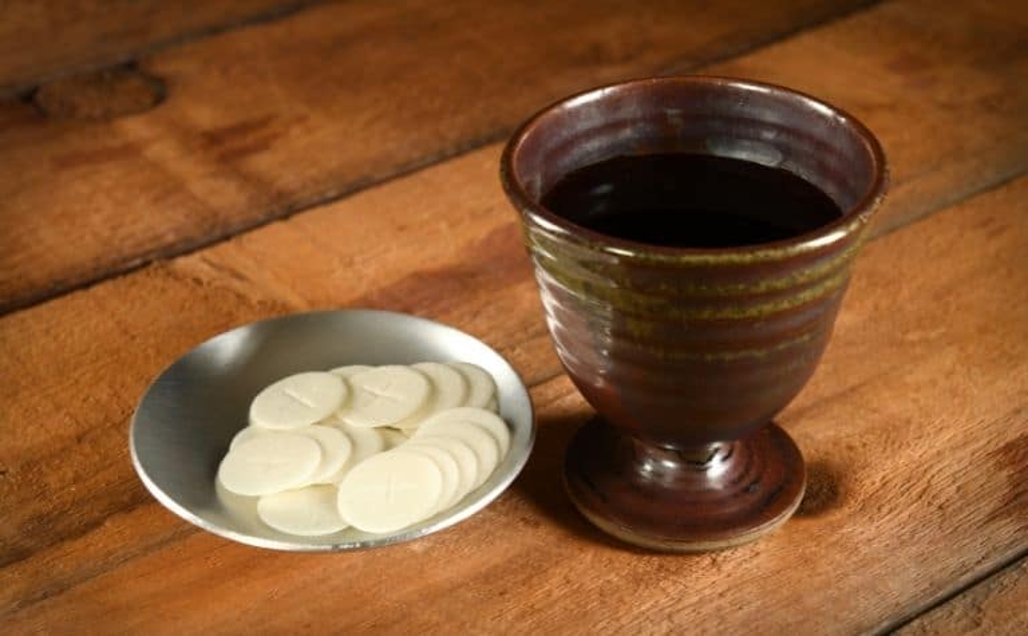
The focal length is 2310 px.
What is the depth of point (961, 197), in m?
0.747
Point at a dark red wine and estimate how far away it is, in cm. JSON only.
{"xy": [690, 201], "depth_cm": 59.1}
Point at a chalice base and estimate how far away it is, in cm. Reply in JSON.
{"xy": [684, 488], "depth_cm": 60.0}
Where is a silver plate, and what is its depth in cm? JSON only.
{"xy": [265, 358], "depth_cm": 65.5}
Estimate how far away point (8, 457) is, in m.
0.636
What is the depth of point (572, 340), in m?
0.572
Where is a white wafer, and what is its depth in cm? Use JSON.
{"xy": [390, 492], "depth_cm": 58.1}
